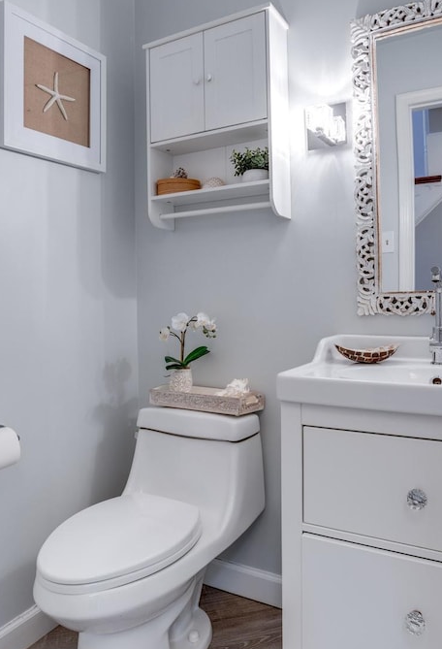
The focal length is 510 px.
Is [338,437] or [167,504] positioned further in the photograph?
[167,504]

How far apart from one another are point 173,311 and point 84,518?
0.87 meters

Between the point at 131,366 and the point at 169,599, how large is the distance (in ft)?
3.34

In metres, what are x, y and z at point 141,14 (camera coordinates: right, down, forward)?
(-0.34, -1.33, 2.17)

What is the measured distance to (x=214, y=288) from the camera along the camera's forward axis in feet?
6.62

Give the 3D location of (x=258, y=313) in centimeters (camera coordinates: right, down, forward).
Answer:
(14, -4, 192)

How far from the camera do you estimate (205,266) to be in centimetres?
203

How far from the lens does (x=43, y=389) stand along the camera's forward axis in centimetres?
182

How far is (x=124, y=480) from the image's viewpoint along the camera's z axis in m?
2.18

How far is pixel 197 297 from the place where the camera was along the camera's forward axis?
81.2 inches

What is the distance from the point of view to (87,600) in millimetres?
1250

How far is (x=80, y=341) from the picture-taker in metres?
1.97

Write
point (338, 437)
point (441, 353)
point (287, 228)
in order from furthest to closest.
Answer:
point (287, 228)
point (441, 353)
point (338, 437)

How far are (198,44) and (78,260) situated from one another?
2.94 ft

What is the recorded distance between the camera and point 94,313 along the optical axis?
2024 millimetres

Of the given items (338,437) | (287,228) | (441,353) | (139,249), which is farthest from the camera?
(139,249)

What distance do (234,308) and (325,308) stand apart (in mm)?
370

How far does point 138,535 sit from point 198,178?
1.31m

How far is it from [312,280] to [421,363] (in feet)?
1.52

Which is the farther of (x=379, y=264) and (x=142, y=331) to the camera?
(x=142, y=331)

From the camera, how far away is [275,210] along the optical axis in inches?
68.1

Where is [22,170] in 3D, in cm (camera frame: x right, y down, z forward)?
(-66, -52, 172)

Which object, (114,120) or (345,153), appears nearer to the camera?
(345,153)
